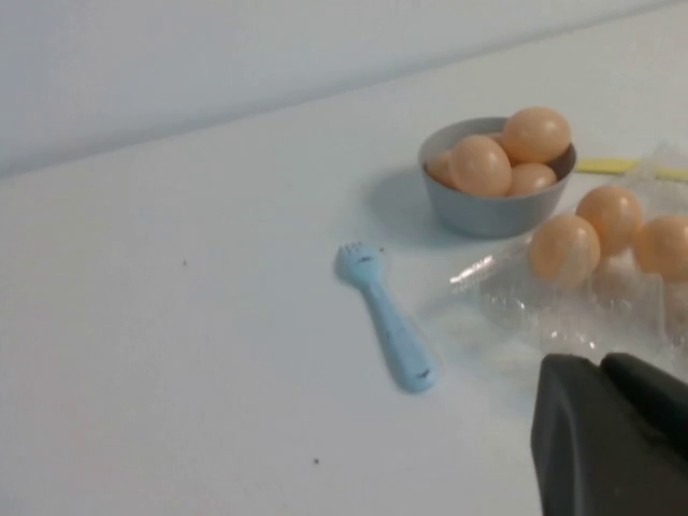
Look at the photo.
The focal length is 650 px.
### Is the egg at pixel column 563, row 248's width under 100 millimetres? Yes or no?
Yes

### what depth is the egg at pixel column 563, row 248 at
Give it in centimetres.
That's 40.9 centimetres.

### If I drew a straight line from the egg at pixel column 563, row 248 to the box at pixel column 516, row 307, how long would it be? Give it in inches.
My estimate is 2.2 inches.

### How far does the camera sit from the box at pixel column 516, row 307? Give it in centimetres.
44.2 centimetres.

